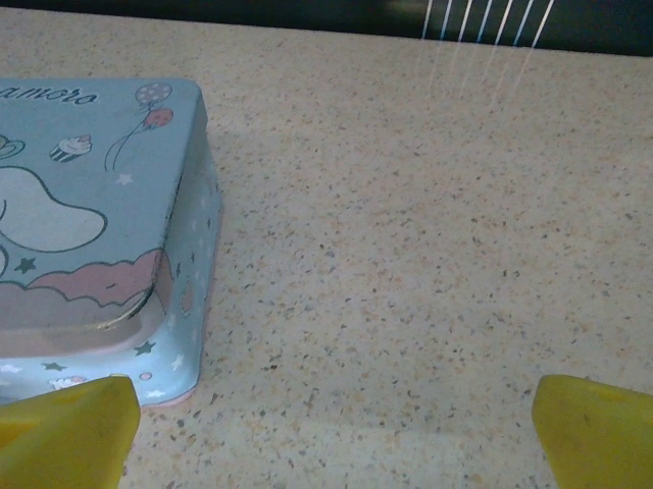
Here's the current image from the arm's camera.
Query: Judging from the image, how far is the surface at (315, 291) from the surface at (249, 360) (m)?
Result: About 0.047 m
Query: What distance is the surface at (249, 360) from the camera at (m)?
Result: About 0.180 m
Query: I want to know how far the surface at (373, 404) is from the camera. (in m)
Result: About 0.169 m
